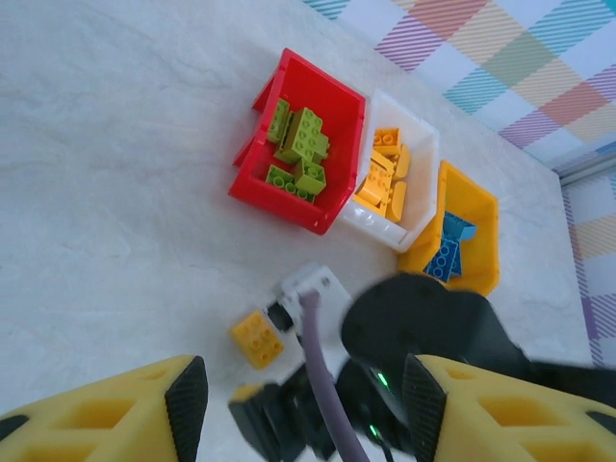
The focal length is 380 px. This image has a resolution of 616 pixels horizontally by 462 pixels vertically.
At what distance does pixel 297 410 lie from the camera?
0.25m

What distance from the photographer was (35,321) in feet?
0.97

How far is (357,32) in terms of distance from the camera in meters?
0.64

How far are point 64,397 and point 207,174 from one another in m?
0.36

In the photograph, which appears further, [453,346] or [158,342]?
[158,342]

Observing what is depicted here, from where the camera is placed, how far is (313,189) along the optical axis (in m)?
0.44

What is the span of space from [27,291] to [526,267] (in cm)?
74.0

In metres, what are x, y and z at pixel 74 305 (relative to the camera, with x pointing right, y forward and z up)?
(-0.191, 0.314, -0.062)

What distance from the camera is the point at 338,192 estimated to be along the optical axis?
0.42m

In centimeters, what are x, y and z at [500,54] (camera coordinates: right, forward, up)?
(34.4, 64.8, 30.8)

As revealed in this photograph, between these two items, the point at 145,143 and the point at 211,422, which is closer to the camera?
the point at 211,422

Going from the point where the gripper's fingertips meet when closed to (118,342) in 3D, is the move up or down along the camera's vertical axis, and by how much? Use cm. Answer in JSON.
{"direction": "down", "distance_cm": 5.9}

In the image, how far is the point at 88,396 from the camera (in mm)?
69

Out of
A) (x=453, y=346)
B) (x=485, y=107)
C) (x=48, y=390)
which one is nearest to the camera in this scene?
(x=453, y=346)

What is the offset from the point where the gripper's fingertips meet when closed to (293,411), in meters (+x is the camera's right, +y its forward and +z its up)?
(-0.007, 0.159, -0.085)

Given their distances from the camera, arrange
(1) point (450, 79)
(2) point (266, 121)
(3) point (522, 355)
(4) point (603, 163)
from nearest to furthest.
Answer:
(3) point (522, 355)
(2) point (266, 121)
(1) point (450, 79)
(4) point (603, 163)

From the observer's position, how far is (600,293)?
0.79m

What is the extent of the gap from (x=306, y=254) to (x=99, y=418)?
0.38 meters

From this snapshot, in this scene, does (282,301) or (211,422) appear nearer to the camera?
(282,301)

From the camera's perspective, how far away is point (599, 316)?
2.565ft

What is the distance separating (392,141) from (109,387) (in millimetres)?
510

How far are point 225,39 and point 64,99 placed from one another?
221mm

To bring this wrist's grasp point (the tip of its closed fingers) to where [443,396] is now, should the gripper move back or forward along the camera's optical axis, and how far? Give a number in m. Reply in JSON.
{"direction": "back", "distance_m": 0.024}

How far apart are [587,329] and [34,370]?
95.9cm

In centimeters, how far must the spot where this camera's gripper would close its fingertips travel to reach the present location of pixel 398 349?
8.5

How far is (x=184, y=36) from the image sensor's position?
0.46m

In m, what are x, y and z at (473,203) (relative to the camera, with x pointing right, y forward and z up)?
(0.255, 0.562, 0.043)
